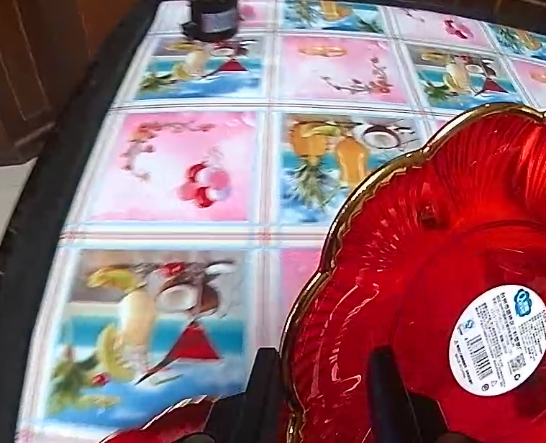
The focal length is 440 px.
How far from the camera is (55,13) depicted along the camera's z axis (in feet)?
3.799

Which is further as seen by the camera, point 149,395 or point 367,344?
point 149,395

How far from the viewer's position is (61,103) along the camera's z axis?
142.4 cm

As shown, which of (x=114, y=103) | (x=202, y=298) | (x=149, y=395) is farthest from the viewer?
(x=114, y=103)

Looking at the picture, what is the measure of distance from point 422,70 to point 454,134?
1.251 feet

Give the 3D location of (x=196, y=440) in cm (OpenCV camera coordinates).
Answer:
(-1.6, 4.2, 7.8)

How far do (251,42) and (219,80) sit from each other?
0.279 feet

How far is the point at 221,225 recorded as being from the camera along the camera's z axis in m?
0.318

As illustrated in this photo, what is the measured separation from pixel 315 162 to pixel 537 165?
239 millimetres

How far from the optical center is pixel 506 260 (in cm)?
14.0

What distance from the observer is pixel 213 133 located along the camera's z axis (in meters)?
0.380

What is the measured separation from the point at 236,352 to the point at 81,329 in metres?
0.104

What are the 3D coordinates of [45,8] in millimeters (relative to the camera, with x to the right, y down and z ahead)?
(-721, -661, 1137)

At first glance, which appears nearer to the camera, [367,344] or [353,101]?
[367,344]

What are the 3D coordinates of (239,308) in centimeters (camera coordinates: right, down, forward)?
(-2.1, 5.5, 27.7)

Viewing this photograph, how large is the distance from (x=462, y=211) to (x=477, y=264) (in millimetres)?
21

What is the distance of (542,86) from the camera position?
461 millimetres

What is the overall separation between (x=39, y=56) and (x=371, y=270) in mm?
1489

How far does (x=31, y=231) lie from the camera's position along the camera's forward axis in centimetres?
31.4

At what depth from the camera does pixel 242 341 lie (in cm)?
26.3

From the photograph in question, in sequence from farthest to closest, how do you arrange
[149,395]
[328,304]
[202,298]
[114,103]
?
[114,103] → [202,298] → [149,395] → [328,304]

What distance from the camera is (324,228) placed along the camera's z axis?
0.316 meters

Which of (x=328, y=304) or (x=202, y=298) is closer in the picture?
(x=328, y=304)
